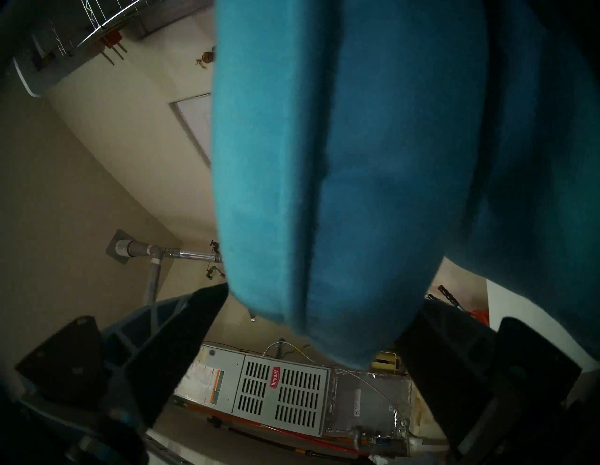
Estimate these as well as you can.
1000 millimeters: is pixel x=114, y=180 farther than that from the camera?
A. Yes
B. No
A
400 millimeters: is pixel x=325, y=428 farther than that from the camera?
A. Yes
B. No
A
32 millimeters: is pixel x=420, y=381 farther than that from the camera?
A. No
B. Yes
B
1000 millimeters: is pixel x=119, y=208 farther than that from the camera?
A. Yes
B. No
A
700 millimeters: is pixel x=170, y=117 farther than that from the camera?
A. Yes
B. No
A
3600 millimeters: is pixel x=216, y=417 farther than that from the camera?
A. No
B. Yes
A
